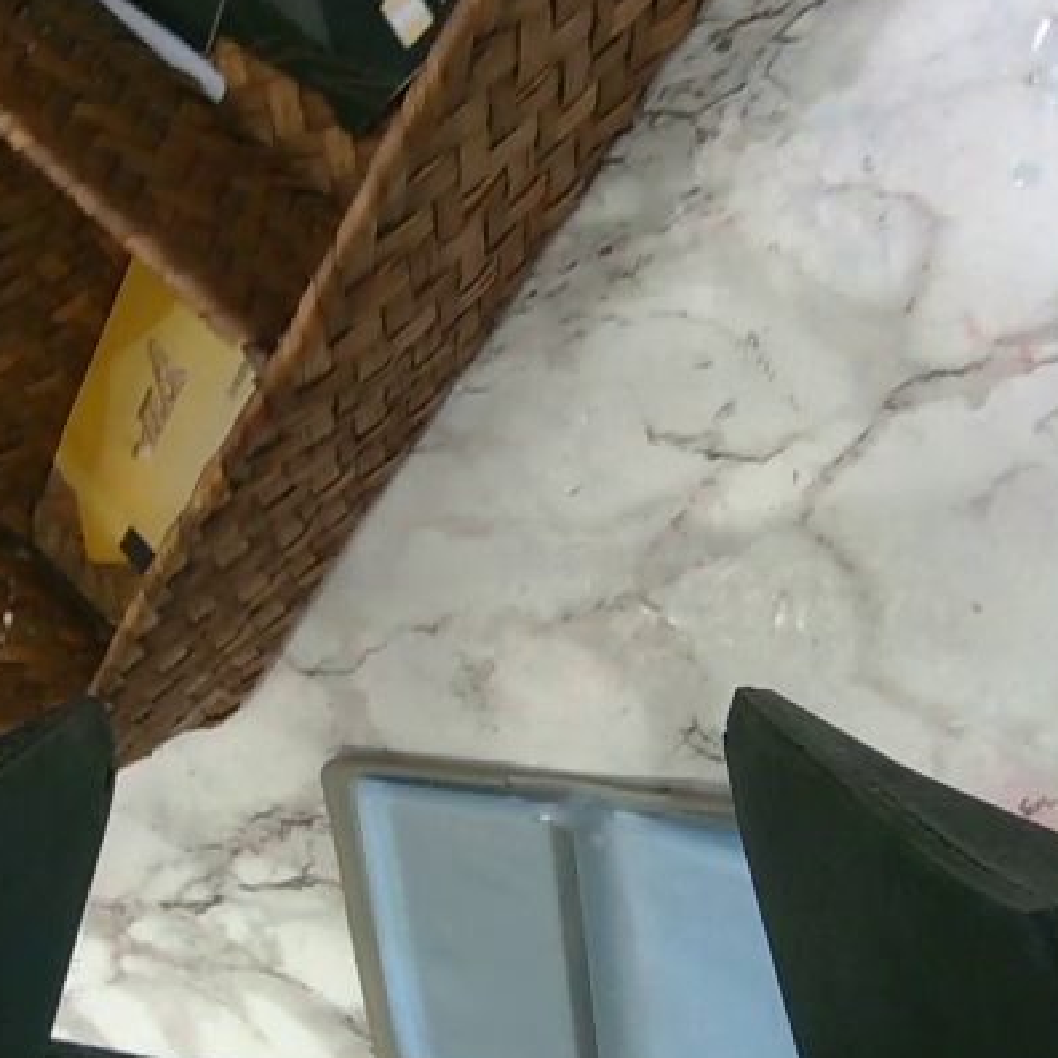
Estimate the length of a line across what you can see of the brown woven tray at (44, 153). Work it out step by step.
Actual size ≈ 16.0 cm
Opposite edges: (166, 70), (166, 736)
Size in the image = 736 − 70 = 666 px
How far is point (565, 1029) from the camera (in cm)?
27.7
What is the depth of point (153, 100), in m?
0.229
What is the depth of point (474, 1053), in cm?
29.7
